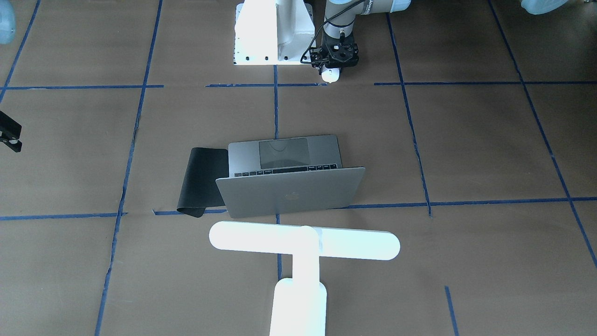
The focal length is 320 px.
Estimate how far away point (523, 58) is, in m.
1.087
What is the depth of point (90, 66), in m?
0.993
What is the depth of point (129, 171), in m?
0.858
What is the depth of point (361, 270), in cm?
78.1
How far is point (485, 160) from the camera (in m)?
0.924
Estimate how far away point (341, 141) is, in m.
0.926
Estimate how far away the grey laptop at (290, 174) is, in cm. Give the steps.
Physical size: about 21.6 cm
Opposite edges: (287, 137), (294, 212)
Apparent size = sqrt((294 - 287)^2 + (212 - 137)^2) = 75 px
Depth = focal length * physical size / apparent size = 320 * 21.6 / 75 = 92.2 cm
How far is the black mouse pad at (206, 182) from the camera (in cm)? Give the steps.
Physical size: about 19.9 cm
Opposite edges: (198, 218), (215, 147)
Apparent size = sqrt((215 - 198)^2 + (218 - 147)^2) = 73 px
Depth = focal length * physical size / apparent size = 320 * 19.9 / 73 = 87.2 cm
